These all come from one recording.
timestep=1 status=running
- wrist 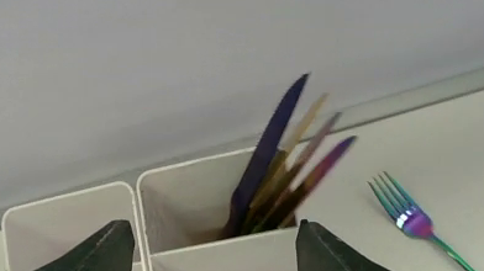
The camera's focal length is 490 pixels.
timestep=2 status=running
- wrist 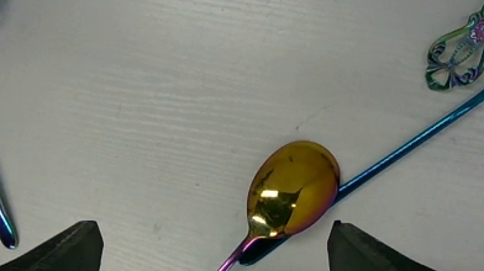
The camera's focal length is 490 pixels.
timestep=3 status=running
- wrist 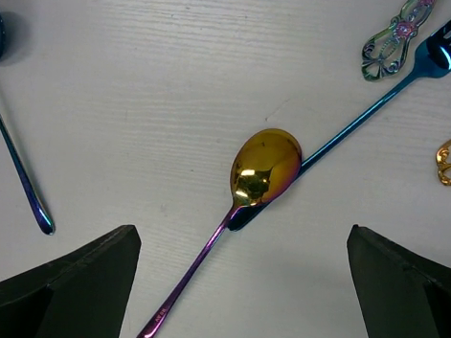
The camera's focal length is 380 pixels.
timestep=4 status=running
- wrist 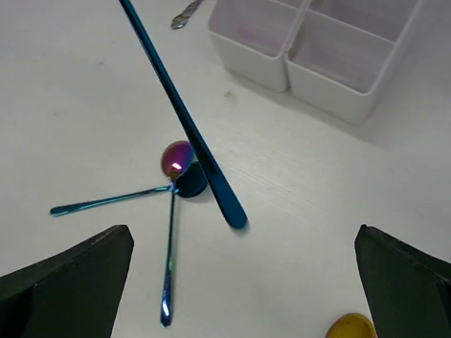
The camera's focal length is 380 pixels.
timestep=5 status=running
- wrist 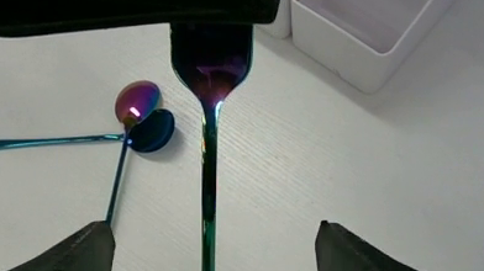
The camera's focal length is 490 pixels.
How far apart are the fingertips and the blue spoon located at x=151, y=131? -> 278 mm
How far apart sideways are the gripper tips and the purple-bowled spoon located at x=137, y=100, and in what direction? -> 68 mm left
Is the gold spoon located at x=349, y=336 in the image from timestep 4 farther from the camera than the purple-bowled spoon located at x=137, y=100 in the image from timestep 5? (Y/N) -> N
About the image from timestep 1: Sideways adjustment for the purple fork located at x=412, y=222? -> 155 mm right
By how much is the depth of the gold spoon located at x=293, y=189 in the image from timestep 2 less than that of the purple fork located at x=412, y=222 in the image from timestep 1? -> 133 mm
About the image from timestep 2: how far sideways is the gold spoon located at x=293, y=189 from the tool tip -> 40 mm right
